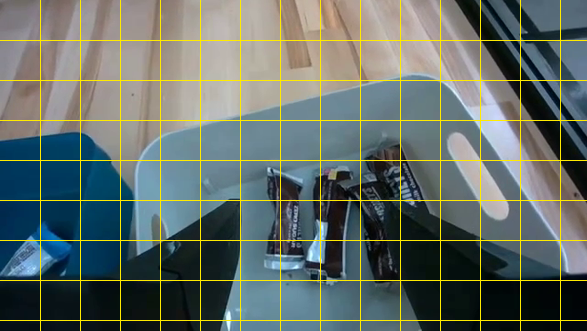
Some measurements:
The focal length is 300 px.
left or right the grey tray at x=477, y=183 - Right
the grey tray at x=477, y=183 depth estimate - 18.7 centimeters
